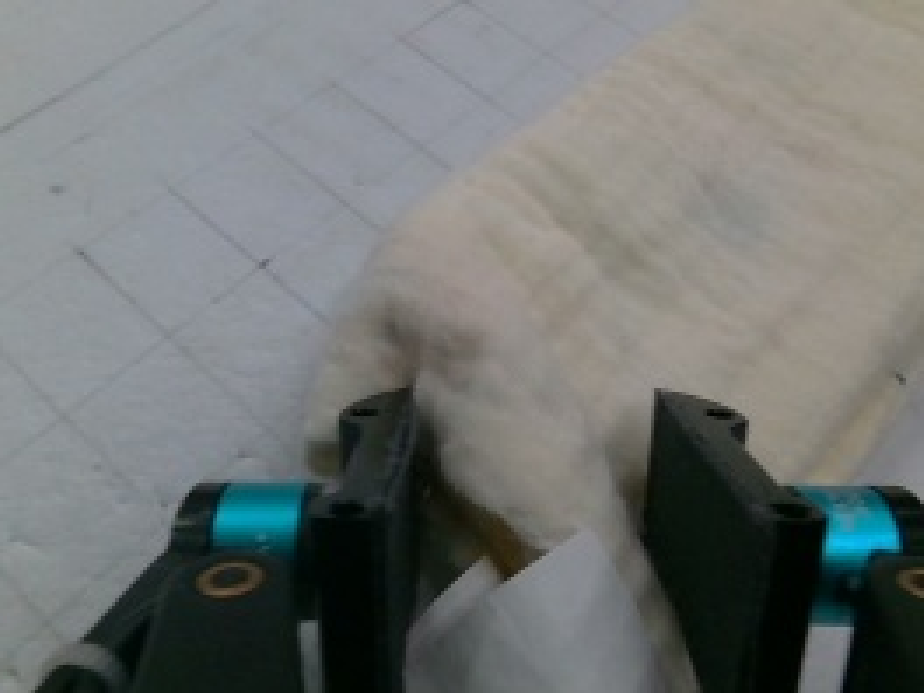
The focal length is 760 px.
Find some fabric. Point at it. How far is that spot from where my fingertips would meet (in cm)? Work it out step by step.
Where the fingertips would meet: at (532, 462), depth ≈ 11.2 cm
Fabric: at (715, 239), depth ≈ 11.8 cm
Forward = object depth − fingertip depth = 11.8 − 11.2 = 0.6 cm
Right of the fingertips ≈ 2.9 cm
Down from the fingertips ≈ -3.4 cm
Total distance = √(forward² + right² + down²) = √(0.6² + 2.9² + (-3.4)²) = 4.5 cm
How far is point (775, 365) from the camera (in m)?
0.107
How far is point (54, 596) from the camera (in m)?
0.102
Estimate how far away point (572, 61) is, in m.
0.158
